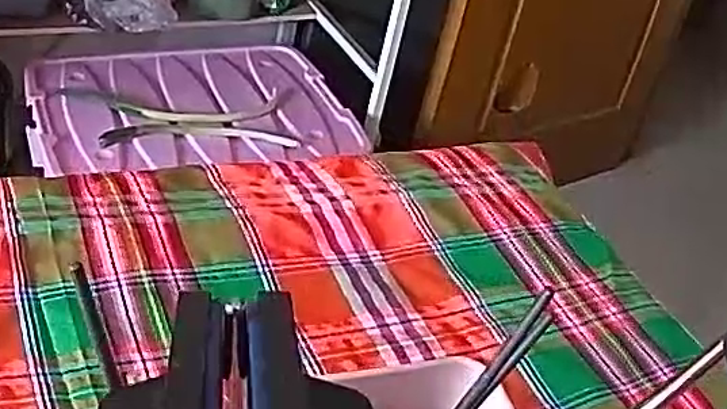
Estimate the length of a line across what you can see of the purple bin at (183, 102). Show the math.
Physical size ≈ 53.7 cm
Edges: (28, 117), (336, 98)
Size in the image = √((336 − 28)² + (117 − 98)²) = 309 px
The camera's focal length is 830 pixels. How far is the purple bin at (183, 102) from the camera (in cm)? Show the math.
Depth = focal length × physical size / size in the image = 830 × 53.7 / 309 = 144.2 cm
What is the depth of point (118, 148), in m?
1.279
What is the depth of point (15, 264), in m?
0.512
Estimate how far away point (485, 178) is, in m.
0.677
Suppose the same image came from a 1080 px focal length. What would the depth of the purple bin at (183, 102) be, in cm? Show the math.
Depth = focal length × physical size / size in the image = 1080 × 53.7 / 309 = 187.7 cm
